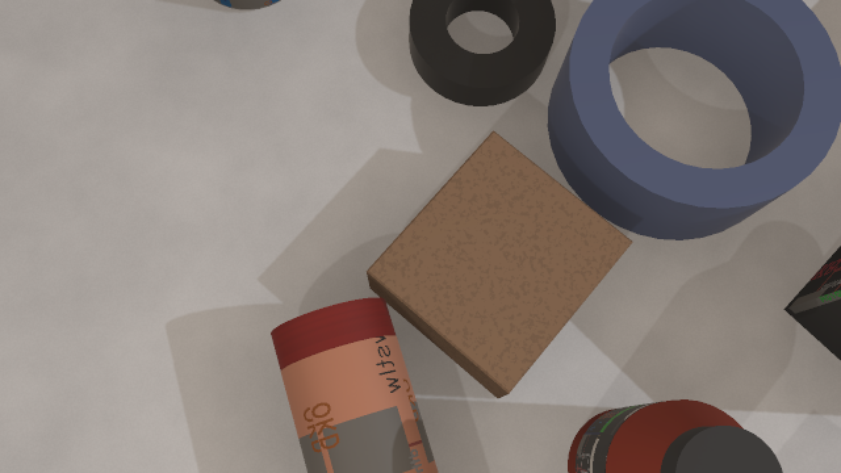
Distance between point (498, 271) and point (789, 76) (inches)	5.6
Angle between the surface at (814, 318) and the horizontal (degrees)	90
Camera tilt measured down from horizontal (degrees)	75
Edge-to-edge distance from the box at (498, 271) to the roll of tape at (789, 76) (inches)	0.5
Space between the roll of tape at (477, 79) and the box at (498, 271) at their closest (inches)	1.0
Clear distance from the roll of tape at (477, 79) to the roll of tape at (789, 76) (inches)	0.3
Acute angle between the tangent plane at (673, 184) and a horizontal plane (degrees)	0
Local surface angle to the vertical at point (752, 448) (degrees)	90
